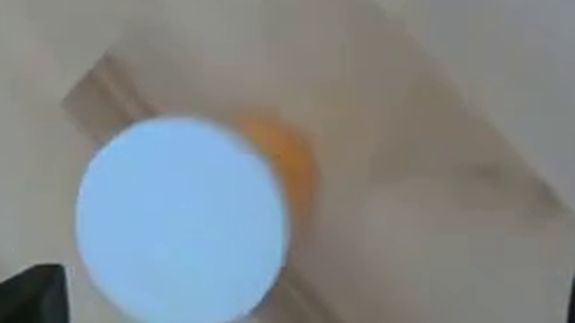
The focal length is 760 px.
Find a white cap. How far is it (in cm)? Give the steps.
Position in the image: (183, 209)
Opposite edges: (75, 225), (288, 225)
Size in pixels = 288 - 75 = 213 px
Actual size ≈ 4.6 cm
Distance from the camera = focal length × actual size / size in pixels = 760 × 4.6 / 213 = 16.4 cm
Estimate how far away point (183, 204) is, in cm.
15.6
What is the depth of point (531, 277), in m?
0.20
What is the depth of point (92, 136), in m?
0.23
